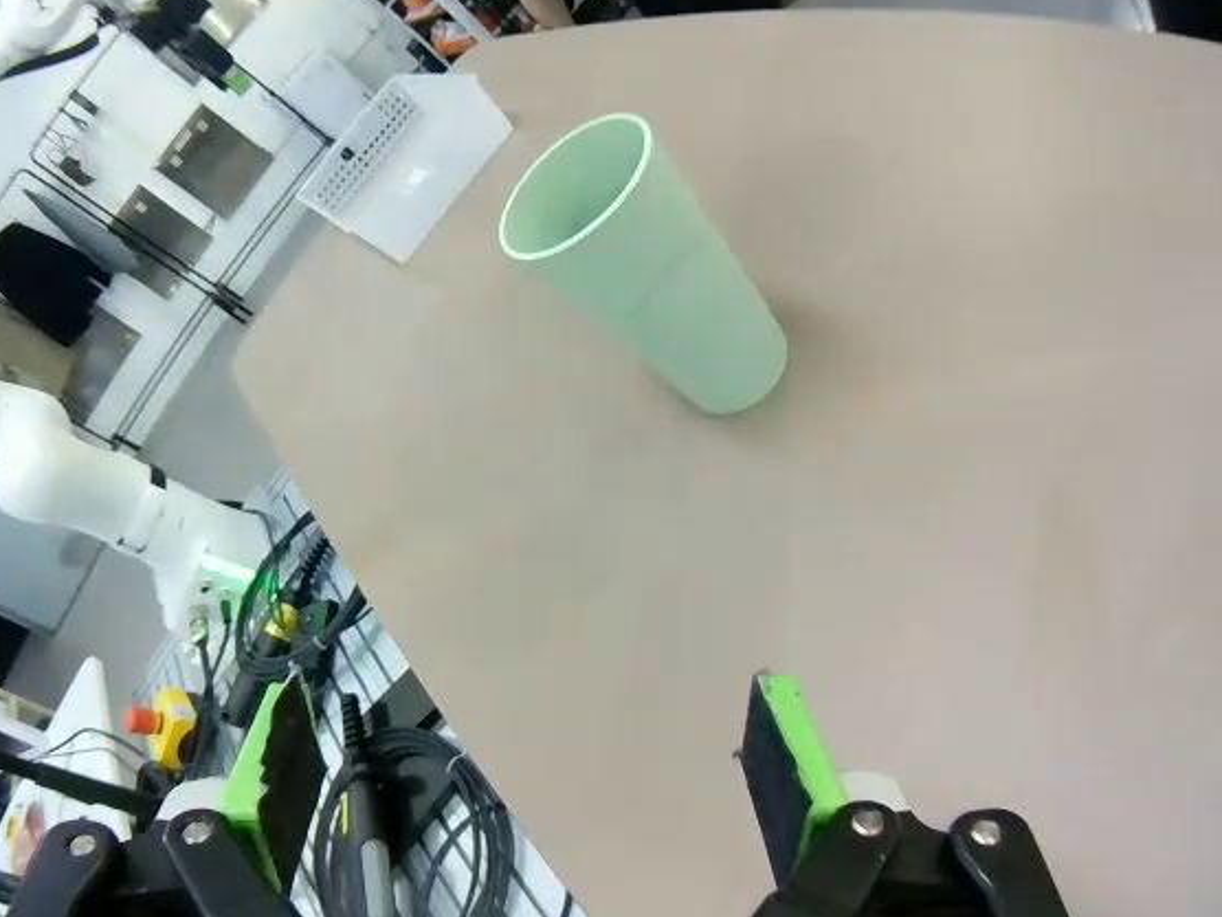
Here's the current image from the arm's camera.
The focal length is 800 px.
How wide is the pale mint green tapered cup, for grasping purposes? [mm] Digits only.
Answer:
71
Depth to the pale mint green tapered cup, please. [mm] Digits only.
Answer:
315
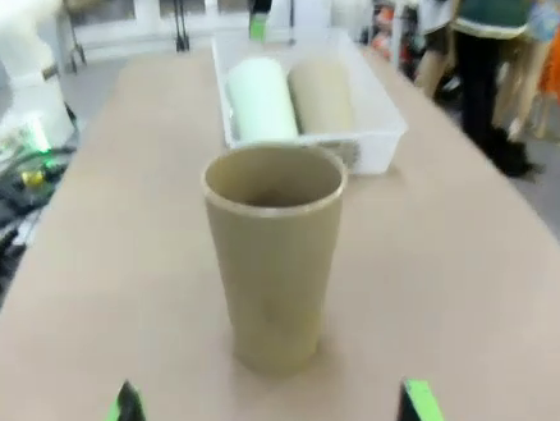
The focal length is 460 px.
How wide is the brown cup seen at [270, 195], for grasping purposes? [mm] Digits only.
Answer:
69
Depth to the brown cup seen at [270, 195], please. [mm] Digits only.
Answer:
318
